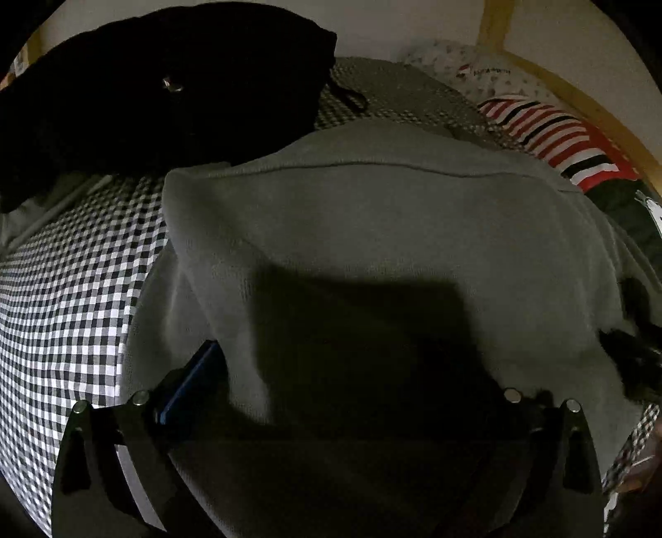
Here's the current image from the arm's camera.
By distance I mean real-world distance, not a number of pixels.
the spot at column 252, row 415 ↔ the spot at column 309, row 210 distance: 11.9 centimeters
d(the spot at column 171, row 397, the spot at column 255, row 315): 5.3 centimeters
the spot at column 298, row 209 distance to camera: 15.3 centimeters
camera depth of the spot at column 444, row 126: 33.5 centimeters
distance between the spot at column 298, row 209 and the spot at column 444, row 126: 34.6 centimeters
